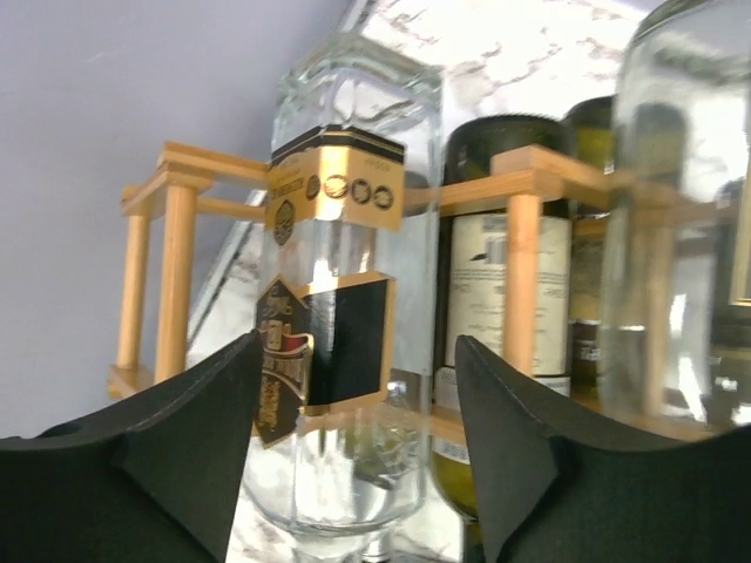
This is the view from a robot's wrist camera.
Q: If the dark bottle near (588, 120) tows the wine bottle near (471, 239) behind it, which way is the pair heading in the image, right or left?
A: right
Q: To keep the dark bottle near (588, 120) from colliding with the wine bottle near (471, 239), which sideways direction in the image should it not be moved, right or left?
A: left
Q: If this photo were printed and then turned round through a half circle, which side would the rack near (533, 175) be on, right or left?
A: left
